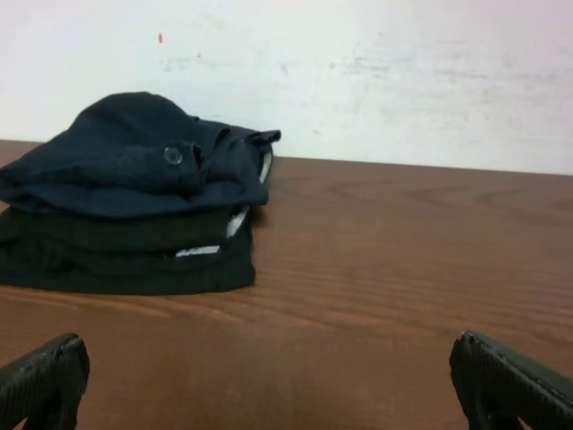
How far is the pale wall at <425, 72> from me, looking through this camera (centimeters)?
Roughly 55.1 centimeters.
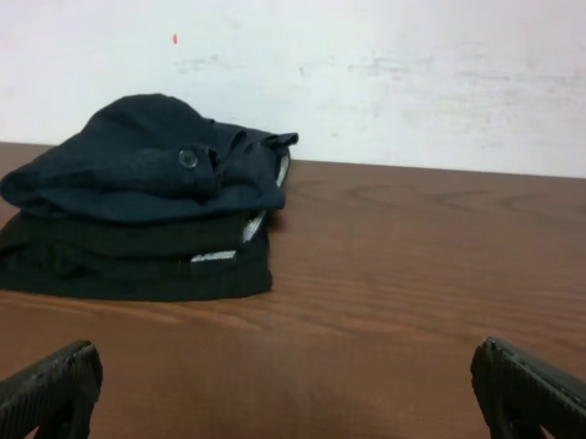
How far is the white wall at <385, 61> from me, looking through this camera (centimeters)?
Roughly 54.2 centimeters.
